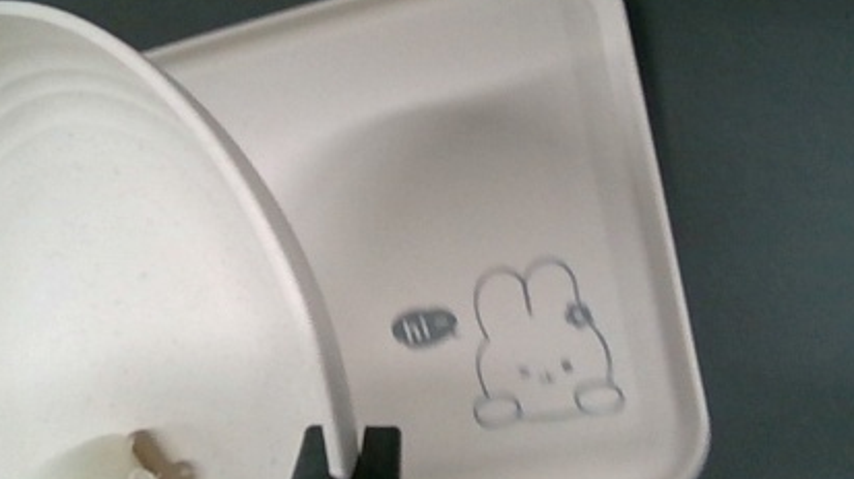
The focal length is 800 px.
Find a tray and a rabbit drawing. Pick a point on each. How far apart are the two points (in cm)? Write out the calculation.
Tray: pixel (549, 180), depth ≈ 32.1 cm
Rabbit drawing: pixel (546, 352), depth ≈ 32.2 cm
Difference in the image plane ≈ 6.9 cm
Depth difference = 32.2 − 32.1 = 0.1 cm
Total distance = √(difference in the image plane² + depth difference²) = √(6.9² + 0.1²) = 6.9 cm
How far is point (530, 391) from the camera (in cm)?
32.4
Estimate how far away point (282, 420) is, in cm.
21.8
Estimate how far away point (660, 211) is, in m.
0.309
